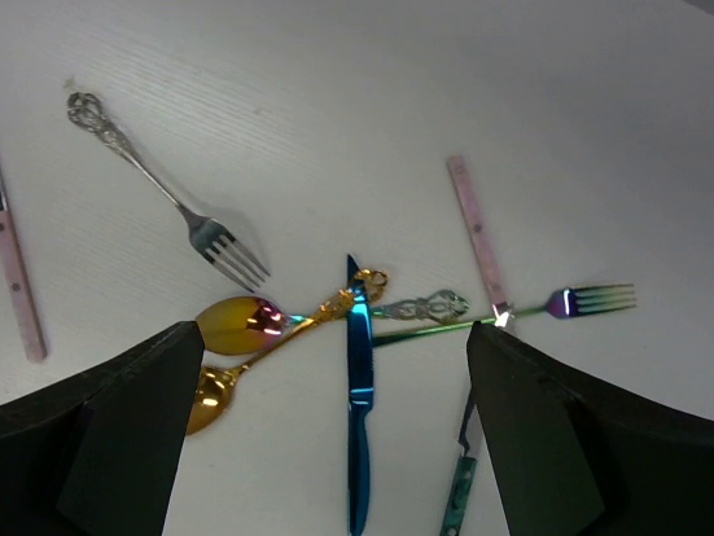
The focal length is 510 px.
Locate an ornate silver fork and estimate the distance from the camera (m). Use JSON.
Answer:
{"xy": [205, 232], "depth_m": 0.361}

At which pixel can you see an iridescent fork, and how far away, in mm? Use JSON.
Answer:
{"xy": [588, 299], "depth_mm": 397}

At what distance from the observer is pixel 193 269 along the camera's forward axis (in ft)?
1.244

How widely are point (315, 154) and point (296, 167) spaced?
0.058 feet

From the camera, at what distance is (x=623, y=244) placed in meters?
0.400

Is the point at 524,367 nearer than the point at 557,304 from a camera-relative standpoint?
Yes

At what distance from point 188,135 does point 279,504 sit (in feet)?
0.949

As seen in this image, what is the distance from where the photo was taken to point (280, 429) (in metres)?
0.387

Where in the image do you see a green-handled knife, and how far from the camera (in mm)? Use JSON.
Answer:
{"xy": [455, 530], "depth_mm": 392}

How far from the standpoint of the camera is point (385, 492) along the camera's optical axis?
39.4 centimetres

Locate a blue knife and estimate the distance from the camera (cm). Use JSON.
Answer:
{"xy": [359, 407], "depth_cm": 38.8}

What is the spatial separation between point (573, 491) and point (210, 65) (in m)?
0.376

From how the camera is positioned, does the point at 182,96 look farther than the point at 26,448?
Yes

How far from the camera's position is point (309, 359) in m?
0.387

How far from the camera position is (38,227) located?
14.60 inches

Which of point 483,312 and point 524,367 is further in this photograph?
point 483,312

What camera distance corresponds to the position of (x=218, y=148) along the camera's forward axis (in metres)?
0.378

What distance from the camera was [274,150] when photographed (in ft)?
1.249

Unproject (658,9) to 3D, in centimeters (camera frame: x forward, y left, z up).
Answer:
(39.6, -23.1, 19.8)

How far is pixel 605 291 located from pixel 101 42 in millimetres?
427

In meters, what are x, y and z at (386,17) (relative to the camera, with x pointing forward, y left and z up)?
(0.383, -0.022, 0.189)
